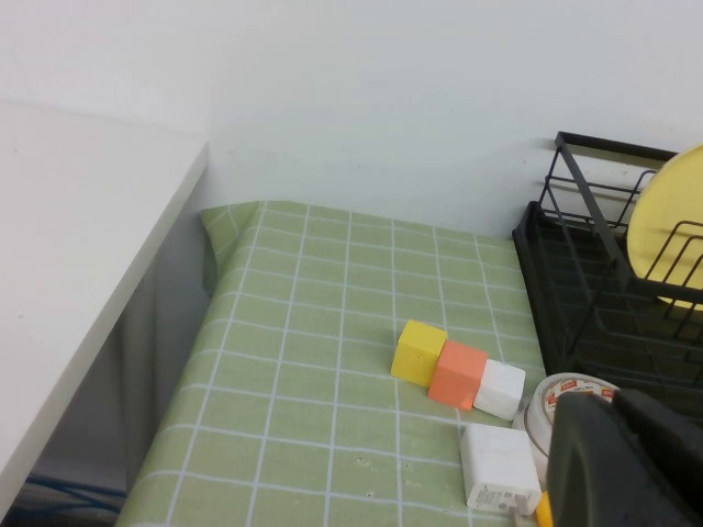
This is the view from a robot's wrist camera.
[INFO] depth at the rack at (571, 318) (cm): 62.9
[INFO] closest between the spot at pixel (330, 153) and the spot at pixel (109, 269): spot at pixel (109, 269)
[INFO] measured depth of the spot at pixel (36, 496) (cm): 115.5
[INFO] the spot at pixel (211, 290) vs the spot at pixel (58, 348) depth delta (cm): 39.6
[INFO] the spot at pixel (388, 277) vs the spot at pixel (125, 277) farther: spot at pixel (388, 277)
